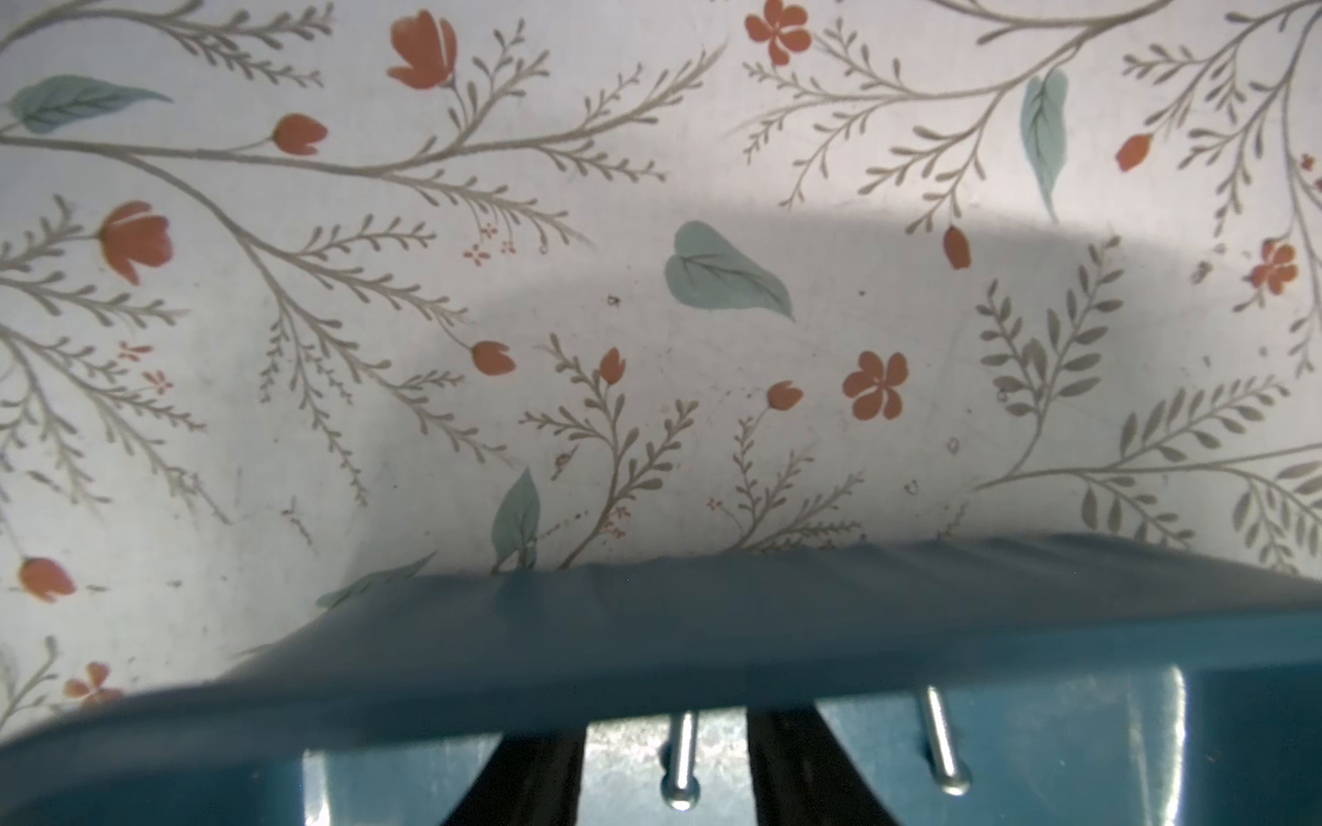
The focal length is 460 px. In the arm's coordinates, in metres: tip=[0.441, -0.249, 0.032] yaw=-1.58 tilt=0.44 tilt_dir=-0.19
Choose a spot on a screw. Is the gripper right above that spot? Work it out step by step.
Screw: pixel (680, 761)
Where the gripper would land: (653, 635)
Offset right in the picture ≈ 0.006 m
Offset up in the picture ≈ -0.028 m
Picture right, in the arm's axes = (cos(yaw), sin(yaw)) = (cos(-1.58), sin(-1.58)) = (-0.009, -1.000)
Picture up, in the arm's axes = (-sin(yaw), cos(yaw)) = (1.000, -0.009)
Move = offset right × picture right + offset up × picture up = 0.006 × (-0.009, -1.000) + (-0.028) × (1.000, -0.009) = (-0.028, -0.006) m
Goal = tip + move = (0.441, -0.249) + (-0.028, -0.006) = (0.413, -0.255) m
Distance to move = √((-0.028)² + (-0.006)²) = 0.029 m
Lined up (within 0.02 m)? 0.029 ≥ 0.02, so no
